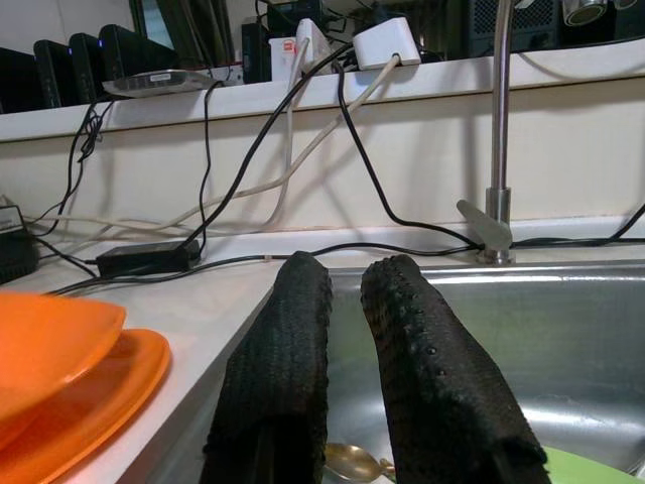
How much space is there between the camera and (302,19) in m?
0.507

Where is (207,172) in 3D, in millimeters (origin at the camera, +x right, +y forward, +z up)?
(-166, 574, 91)

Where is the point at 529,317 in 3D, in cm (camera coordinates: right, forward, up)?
(23.4, 45.1, -9.1)

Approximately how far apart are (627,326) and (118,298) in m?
0.580

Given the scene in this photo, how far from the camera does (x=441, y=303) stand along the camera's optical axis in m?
0.078

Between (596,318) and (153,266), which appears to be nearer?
(596,318)

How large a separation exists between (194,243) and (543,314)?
45.8cm

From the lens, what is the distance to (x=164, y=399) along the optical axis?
280 mm

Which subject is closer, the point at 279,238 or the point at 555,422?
the point at 555,422

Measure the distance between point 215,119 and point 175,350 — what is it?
333mm

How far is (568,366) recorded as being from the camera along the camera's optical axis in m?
0.453

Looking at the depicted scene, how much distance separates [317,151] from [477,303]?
285mm

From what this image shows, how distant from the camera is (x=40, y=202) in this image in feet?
2.105

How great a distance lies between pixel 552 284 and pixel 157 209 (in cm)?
54.1

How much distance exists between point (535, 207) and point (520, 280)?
5.25 inches

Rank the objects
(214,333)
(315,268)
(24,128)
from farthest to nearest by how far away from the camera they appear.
(24,128), (214,333), (315,268)

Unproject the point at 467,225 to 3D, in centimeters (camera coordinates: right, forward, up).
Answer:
(19.5, 54.1, 1.5)

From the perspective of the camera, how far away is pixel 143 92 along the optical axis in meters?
0.525

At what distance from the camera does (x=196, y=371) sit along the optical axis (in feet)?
1.028

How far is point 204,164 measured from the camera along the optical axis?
1.928 feet

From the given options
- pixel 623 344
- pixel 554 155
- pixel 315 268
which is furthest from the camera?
pixel 554 155

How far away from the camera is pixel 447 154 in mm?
531

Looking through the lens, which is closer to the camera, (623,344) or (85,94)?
(623,344)
